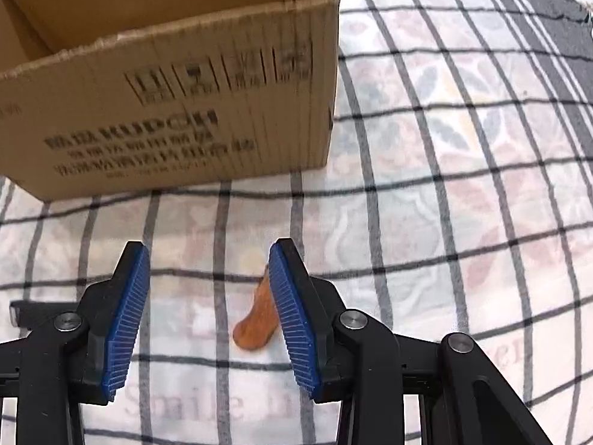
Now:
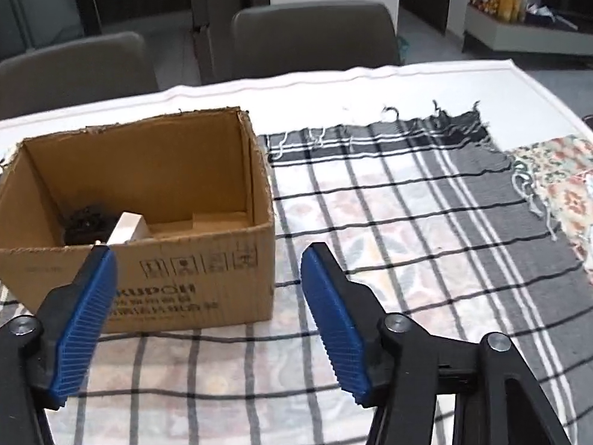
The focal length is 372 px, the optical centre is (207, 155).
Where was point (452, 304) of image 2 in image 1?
[543, 167]
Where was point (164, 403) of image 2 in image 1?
[183, 288]
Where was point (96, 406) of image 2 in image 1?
hidden
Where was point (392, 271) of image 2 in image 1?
[473, 112]
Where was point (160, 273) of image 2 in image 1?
[160, 94]
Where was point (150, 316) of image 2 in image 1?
[159, 166]
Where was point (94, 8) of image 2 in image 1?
out of view
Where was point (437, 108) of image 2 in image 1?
out of view
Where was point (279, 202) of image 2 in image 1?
hidden
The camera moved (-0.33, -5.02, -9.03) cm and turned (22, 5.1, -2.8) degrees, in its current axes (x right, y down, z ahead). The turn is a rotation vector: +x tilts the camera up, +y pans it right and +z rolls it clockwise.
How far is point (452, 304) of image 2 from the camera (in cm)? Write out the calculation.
In image 1: (543, 167)
Lens distortion: too large to triangulate
Depth ≈ 29.7 cm
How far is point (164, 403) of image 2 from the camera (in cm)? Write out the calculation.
In image 1: (183, 288)
Lens distortion: too large to triangulate
Depth ≈ 27.4 cm
